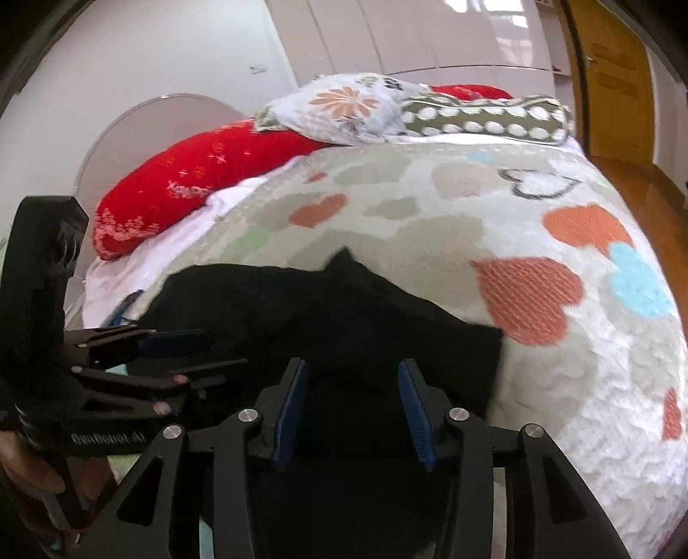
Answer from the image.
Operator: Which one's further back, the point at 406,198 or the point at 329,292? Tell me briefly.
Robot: I think the point at 406,198.
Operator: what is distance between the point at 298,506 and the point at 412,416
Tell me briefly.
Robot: It comes to 8.0cm.
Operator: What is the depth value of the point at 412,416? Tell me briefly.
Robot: The point at 412,416 sits about 8.4cm away.
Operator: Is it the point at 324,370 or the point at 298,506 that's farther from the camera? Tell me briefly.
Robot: My answer is the point at 324,370.
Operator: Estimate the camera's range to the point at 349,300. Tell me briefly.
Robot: The camera is 17.7cm from the point at 349,300.
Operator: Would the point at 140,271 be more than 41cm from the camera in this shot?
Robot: Yes.
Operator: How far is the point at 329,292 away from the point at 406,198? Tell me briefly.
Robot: I'd say 19.7cm.
